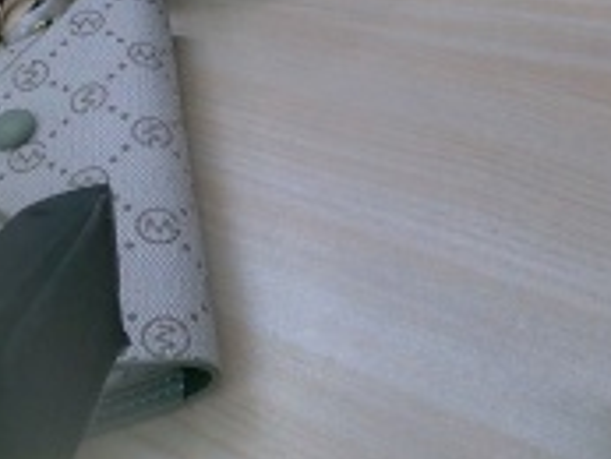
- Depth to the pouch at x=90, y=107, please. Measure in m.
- 0.169 metres.
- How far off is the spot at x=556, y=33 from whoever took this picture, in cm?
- 17.6 centimetres.
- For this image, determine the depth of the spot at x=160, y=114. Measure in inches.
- 6.7 inches.
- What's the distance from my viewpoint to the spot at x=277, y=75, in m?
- 0.193 metres.
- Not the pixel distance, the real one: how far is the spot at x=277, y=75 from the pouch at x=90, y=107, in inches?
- 1.9 inches.
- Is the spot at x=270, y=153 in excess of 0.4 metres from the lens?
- No.
